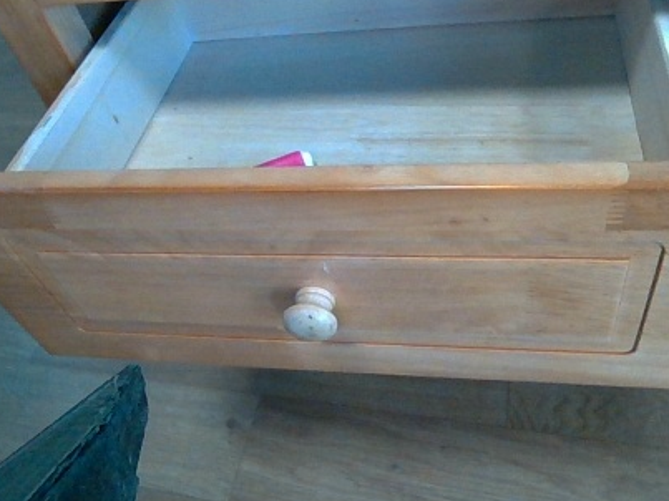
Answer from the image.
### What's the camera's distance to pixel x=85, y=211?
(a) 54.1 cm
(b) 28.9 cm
b

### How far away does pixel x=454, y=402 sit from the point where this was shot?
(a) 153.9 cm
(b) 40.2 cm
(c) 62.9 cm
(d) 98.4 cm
c

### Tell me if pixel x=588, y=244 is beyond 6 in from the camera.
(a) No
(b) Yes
b

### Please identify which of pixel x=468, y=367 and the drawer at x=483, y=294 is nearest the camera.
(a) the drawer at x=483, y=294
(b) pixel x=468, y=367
a

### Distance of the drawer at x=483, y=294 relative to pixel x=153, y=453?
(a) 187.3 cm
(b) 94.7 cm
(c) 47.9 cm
c

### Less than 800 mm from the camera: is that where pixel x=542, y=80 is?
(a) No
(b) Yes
b

